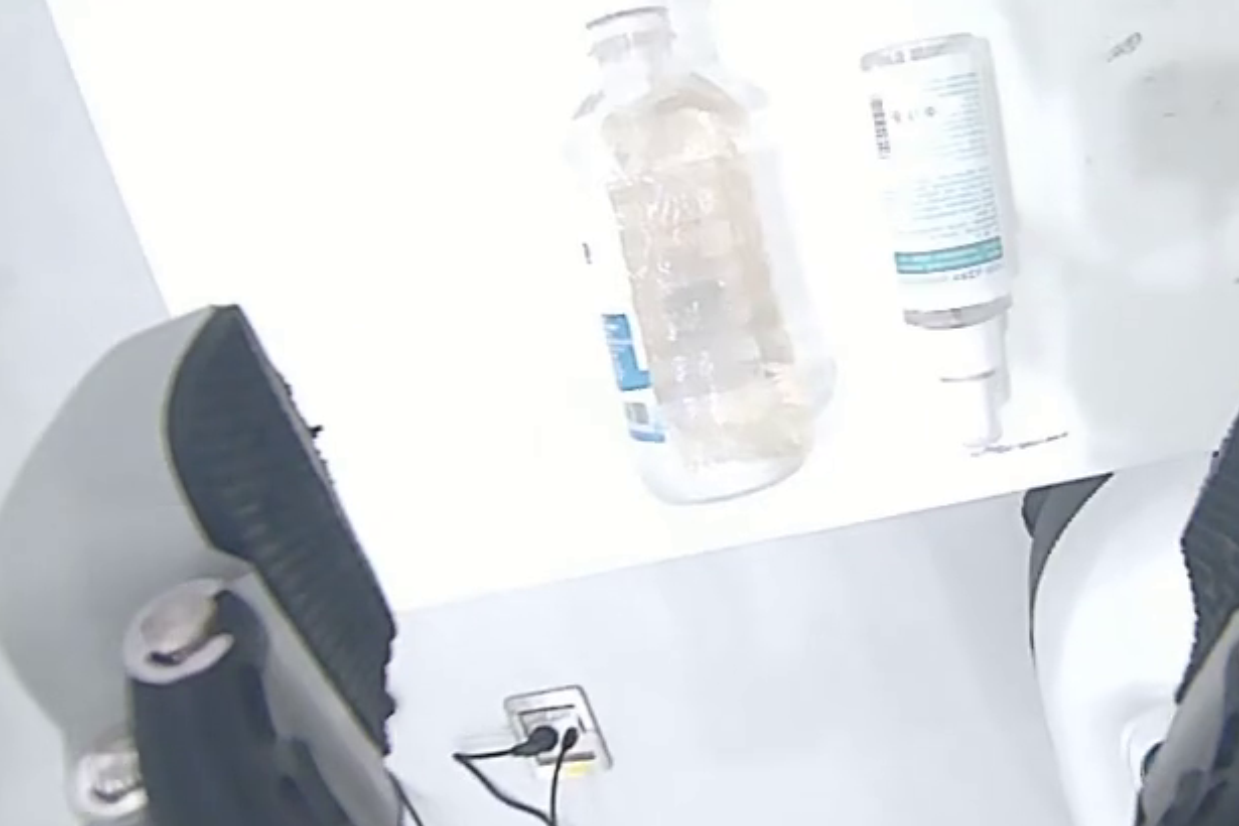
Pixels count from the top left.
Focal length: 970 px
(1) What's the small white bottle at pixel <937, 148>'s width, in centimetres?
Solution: 3.9 centimetres
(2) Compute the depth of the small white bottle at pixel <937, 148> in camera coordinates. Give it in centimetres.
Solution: 31.5 centimetres
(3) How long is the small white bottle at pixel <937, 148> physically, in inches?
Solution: 5.6 inches
